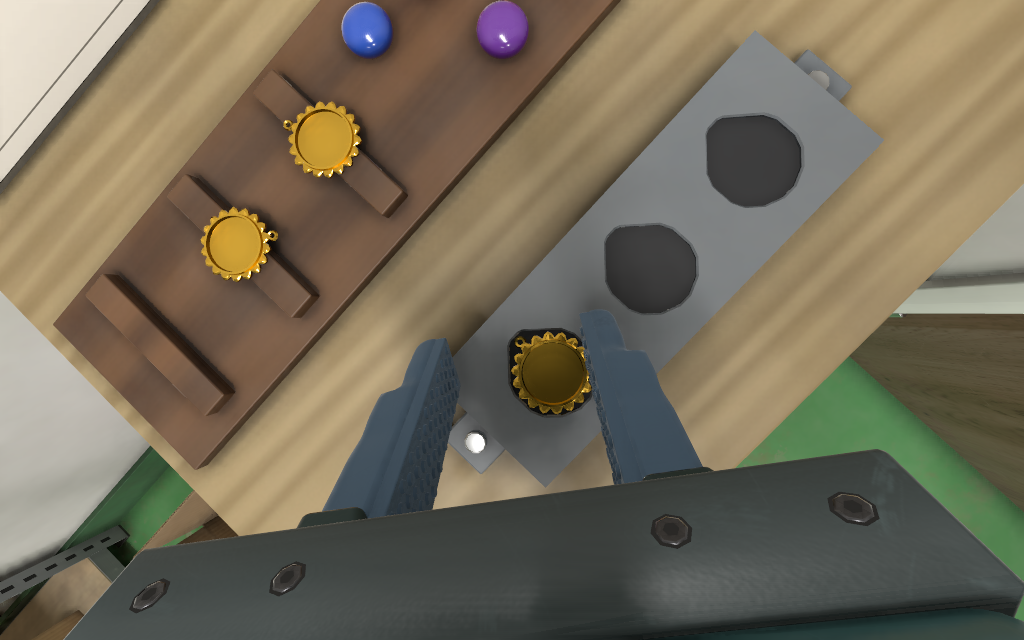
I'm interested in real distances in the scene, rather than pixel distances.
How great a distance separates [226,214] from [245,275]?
0.027 meters

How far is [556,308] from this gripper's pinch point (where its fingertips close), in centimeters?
3.2

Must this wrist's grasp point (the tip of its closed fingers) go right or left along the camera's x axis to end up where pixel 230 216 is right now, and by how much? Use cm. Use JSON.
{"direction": "left", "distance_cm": 12.4}

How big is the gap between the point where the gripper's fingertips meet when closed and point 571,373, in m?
0.034

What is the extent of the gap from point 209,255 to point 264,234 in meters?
0.027

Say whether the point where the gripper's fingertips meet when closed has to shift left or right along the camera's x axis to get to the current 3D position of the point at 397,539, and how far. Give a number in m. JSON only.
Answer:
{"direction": "left", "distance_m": 0.018}

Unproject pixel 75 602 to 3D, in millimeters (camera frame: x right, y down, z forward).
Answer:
(-978, 633, 1008)

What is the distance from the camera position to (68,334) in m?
0.214

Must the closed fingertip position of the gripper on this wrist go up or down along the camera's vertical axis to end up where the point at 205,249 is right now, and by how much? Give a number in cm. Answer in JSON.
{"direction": "up", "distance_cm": 4.1}

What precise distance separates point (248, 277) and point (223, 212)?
30mm

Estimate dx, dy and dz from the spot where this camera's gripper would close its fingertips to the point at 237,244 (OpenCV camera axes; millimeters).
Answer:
(-121, -43, 43)

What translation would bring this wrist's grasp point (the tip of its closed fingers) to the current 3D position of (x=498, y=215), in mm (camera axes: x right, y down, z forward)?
(-8, -57, 50)

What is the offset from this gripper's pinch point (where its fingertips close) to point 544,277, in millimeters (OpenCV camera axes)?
(11, -27, 23)

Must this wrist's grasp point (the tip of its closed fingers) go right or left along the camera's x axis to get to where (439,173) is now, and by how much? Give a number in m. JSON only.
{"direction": "left", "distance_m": 0.034}

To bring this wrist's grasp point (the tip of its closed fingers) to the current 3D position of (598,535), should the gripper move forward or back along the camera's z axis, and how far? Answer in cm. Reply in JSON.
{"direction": "back", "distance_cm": 9.6}

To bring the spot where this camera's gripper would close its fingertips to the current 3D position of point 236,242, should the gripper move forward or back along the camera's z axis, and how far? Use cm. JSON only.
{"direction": "forward", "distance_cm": 4.3}

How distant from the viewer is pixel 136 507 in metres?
1.100

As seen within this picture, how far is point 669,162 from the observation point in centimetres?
17.1

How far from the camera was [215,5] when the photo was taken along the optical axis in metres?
0.213

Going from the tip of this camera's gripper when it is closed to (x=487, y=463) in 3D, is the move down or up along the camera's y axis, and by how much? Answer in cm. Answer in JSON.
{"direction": "down", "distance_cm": 5.3}
